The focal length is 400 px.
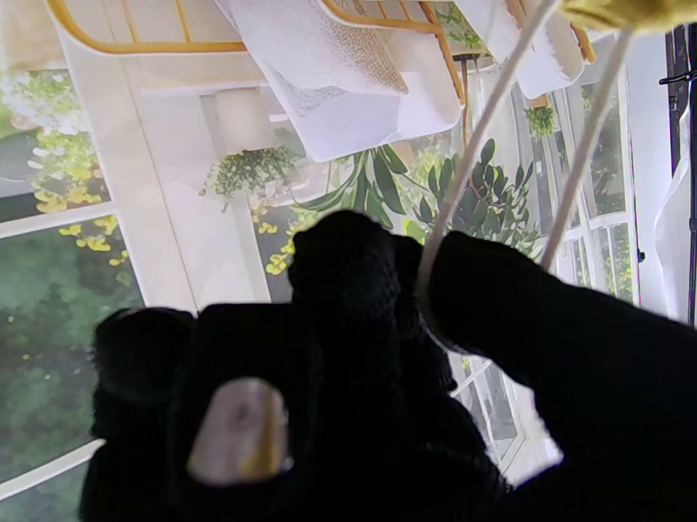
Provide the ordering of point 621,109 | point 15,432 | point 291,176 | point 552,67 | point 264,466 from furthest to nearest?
1. point 621,109
2. point 552,67
3. point 291,176
4. point 15,432
5. point 264,466

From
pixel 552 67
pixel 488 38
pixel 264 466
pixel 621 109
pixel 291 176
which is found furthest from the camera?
pixel 621 109

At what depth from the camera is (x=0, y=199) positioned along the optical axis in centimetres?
31.1

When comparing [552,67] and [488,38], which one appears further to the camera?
[552,67]

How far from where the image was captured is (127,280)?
37.2cm

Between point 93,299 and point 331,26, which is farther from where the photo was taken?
point 331,26

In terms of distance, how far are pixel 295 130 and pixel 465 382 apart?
529 mm

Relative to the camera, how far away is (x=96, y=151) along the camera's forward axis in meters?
0.352

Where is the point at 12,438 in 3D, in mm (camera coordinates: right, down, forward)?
(-293, 156, 321)

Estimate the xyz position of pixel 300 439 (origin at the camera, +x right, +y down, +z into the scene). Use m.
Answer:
(-0.007, 0.027, 0.060)

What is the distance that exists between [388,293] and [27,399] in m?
0.400

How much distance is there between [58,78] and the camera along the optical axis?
0.334 meters

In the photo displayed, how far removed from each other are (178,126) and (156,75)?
5.2cm

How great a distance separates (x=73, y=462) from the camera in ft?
1.141

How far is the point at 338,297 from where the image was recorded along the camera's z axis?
0.071m

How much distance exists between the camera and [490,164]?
72.4cm

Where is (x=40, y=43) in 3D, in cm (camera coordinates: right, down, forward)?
(-27.5, -19.4, 32.6)

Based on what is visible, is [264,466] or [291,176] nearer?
[264,466]

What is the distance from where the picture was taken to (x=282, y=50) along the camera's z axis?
45.9 centimetres

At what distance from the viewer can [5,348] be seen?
31.6 cm

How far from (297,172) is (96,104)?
0.727 ft

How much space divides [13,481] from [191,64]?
16.87 inches

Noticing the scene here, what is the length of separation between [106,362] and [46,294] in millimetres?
342
